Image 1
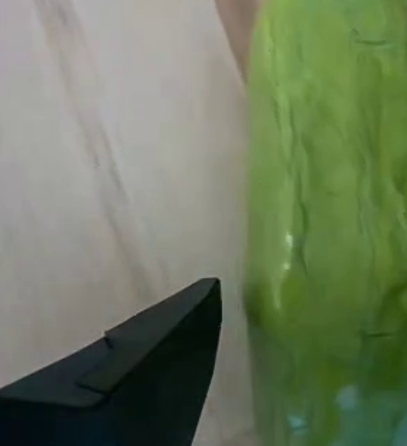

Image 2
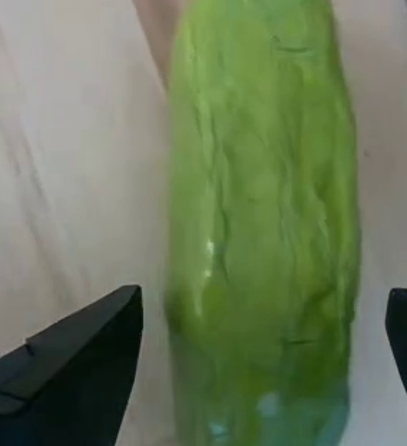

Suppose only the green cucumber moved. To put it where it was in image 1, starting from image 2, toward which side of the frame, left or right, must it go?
right
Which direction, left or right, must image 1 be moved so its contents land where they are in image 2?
left
